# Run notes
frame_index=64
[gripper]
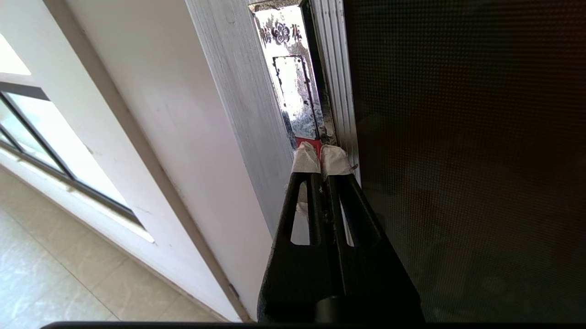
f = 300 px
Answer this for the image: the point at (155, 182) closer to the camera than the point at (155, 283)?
Yes

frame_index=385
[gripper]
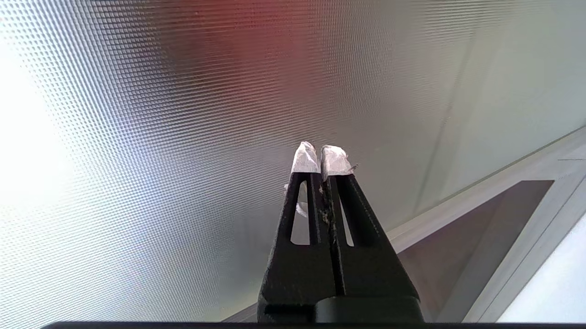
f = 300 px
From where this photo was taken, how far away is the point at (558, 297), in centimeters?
Its depth is about 48.2 centimetres.

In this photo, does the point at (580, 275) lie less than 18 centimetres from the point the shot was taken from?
No

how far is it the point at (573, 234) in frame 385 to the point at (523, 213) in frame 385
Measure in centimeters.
I'd say 8.9 centimetres.

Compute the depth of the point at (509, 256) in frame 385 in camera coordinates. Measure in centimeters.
About 50.4 centimetres.

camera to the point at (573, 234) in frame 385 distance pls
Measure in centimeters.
Approximately 45.1 centimetres.

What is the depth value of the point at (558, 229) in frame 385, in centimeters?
It's 45.3 centimetres away.

